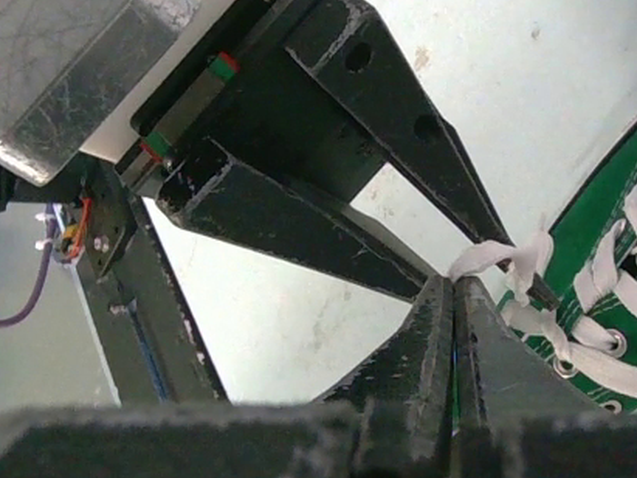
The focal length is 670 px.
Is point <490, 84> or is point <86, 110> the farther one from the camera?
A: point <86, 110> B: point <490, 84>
B

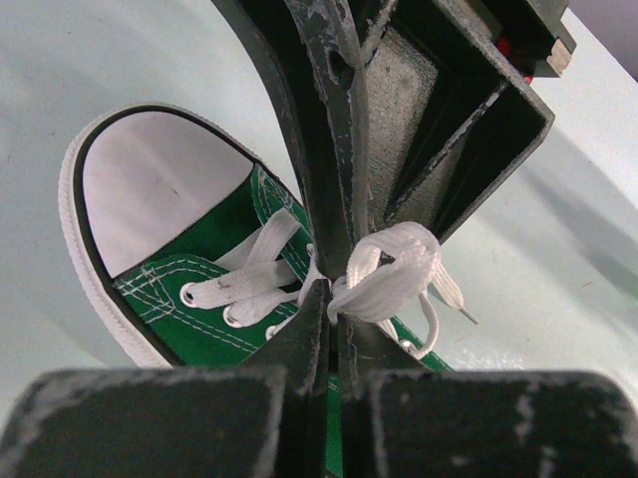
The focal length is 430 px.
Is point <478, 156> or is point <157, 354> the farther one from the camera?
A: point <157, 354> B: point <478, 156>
A

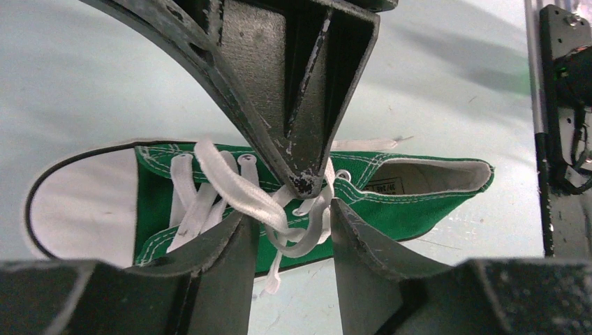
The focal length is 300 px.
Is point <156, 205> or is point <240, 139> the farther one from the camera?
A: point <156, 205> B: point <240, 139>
B

